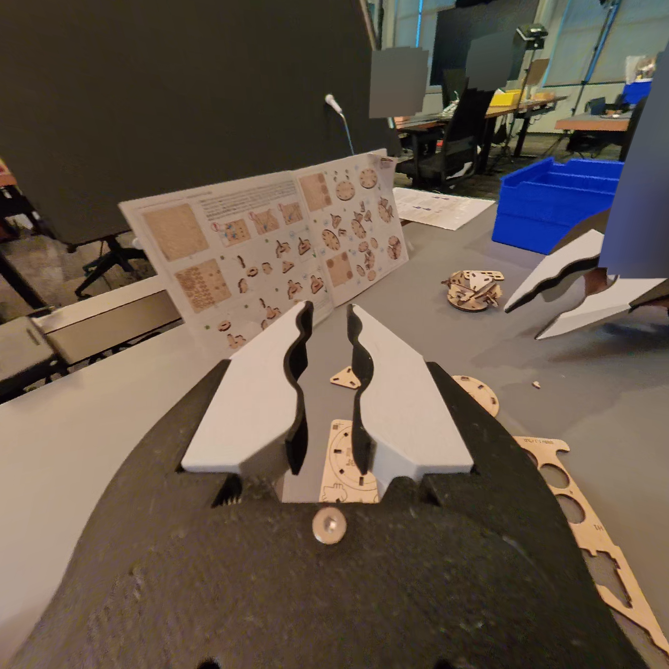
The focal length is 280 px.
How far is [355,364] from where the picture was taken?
113 millimetres

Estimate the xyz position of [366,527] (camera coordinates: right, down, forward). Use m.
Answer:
(0.006, 0.034, 0.050)

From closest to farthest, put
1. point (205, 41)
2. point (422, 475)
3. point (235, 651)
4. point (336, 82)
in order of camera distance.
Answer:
point (235, 651)
point (422, 475)
point (205, 41)
point (336, 82)

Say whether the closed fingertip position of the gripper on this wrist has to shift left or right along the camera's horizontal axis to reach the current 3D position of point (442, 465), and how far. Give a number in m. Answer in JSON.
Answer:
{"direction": "right", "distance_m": 0.025}

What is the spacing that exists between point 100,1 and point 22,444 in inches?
14.65

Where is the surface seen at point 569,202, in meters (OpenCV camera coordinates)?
(0.337, -0.190, 0.402)

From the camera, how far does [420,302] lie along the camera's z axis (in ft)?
1.255

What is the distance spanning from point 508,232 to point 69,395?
2.151ft

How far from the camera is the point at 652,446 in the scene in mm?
218

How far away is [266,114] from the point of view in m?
0.311

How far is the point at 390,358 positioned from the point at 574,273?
0.285 m

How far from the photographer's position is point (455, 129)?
73.89 inches

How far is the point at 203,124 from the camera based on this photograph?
0.273 metres

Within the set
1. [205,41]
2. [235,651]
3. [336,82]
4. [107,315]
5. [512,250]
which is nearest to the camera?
[235,651]

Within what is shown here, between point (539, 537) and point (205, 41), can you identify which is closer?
point (539, 537)

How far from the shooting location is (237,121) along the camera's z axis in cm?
29.2

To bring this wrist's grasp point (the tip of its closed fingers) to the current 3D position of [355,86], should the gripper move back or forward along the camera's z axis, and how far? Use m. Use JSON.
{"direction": "forward", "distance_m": 0.234}

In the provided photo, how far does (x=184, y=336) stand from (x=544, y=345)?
0.422 meters

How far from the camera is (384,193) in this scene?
1.385 feet

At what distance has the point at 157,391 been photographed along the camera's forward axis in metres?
0.288

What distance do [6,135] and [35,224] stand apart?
2.808 metres

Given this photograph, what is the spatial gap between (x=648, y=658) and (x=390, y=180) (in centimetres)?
49.1

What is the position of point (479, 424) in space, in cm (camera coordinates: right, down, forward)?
(3.8, 2.4, 7.3)

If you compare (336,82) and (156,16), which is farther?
(336,82)

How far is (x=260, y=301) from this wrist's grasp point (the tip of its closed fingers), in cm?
15.9

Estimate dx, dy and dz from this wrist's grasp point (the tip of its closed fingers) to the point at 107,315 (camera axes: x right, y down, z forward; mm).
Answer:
(-323, -13, 247)

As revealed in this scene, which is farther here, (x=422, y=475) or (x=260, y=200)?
(x=260, y=200)
